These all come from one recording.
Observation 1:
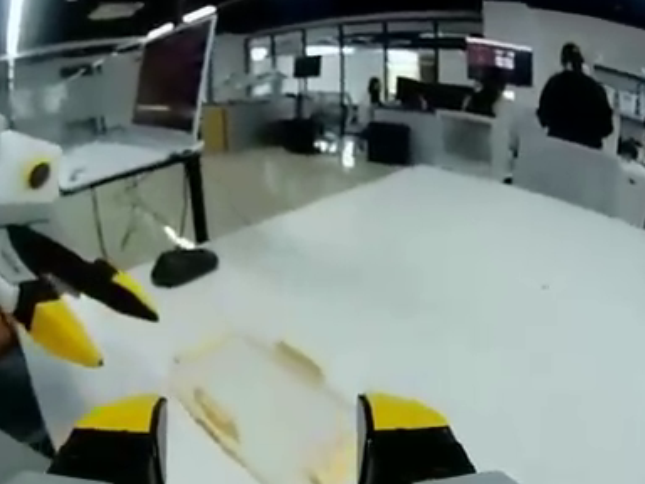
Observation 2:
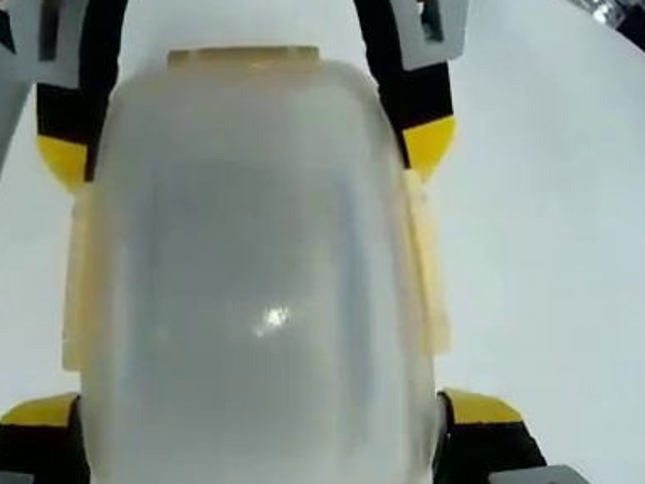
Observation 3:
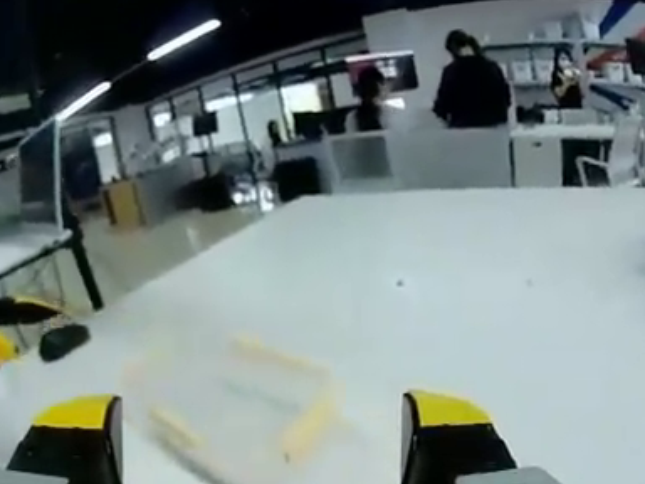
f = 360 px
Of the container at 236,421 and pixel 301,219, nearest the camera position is the container at 236,421.
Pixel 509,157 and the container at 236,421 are 1.31 meters apart.
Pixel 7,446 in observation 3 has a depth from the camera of 0.24 meters.
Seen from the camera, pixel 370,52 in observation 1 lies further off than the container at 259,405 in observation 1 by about 4.83 meters.
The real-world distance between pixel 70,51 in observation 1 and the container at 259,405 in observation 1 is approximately 5.88 meters.
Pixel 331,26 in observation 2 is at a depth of 0.25 meters.
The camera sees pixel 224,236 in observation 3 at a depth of 3.64 meters.
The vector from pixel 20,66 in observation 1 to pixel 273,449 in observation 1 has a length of 6.02 meters.
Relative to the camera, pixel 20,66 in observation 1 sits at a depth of 3.36 meters.
